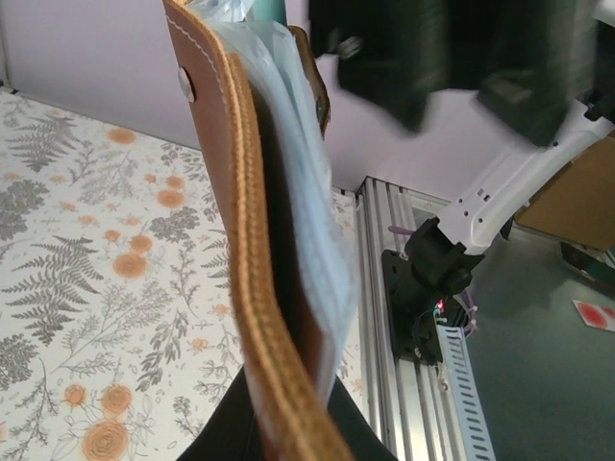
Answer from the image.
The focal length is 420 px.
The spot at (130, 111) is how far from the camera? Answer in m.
about 0.774 meters
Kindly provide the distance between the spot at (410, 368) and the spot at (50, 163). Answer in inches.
about 23.3 inches
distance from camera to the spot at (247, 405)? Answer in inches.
about 2.6 inches
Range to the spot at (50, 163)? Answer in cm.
about 59.6 centimeters
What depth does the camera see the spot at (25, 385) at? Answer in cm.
about 38.1 centimeters
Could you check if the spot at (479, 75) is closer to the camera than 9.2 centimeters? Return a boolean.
false
